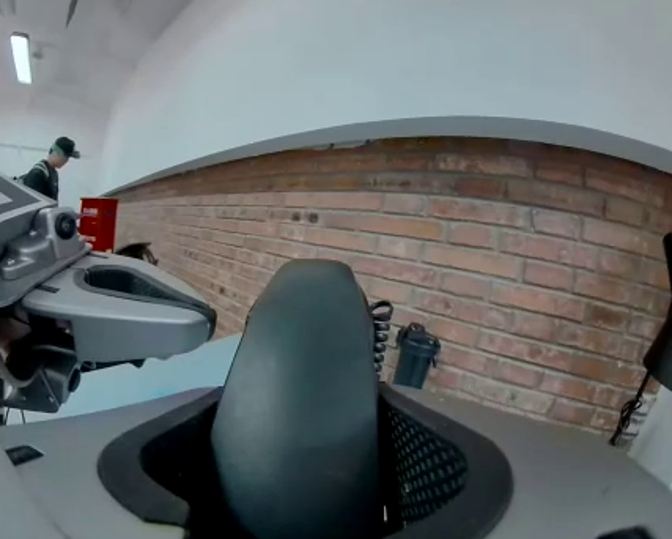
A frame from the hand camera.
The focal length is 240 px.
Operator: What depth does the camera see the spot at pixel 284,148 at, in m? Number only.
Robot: 0.726
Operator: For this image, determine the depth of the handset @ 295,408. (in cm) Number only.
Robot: 7.2
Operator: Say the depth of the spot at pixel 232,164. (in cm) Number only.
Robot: 94.7
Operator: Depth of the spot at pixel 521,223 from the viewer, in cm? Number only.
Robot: 46.8
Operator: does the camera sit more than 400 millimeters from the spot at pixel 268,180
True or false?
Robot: true
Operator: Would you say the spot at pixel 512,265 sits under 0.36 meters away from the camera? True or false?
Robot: false
